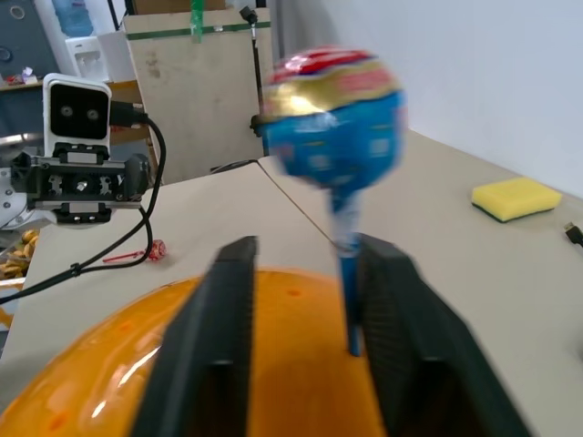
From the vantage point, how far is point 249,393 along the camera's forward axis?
7.1 cm

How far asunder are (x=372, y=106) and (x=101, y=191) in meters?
0.226

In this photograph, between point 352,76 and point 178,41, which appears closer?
point 352,76

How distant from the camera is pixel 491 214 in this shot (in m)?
0.539

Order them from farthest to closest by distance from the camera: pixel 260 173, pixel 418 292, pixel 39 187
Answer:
pixel 260 173
pixel 39 187
pixel 418 292

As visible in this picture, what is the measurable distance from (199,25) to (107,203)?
0.871m

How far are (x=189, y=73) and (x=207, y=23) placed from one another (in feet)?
0.458

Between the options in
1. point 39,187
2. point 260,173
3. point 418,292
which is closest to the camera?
point 418,292

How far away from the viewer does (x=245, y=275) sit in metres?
0.077

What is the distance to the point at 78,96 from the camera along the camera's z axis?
0.265 m

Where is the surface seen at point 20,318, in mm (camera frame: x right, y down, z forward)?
(-327, 124, 436)

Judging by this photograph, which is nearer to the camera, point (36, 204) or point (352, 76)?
point (352, 76)

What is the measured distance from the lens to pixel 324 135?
8.7cm

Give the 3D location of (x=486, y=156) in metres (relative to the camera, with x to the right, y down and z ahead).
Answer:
(0.386, -0.119, 0.681)

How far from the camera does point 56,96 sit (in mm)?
258

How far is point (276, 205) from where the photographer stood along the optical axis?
63.7 centimetres

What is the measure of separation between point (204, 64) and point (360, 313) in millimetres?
1048

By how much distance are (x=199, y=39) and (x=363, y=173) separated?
1035 millimetres

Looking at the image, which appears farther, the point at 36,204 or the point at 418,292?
the point at 36,204

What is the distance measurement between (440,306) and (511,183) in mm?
580

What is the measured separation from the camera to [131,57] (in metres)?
0.936

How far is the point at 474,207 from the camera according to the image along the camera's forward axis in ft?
1.856

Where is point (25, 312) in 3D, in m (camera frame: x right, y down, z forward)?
(-0.325, 0.119, 0.442)
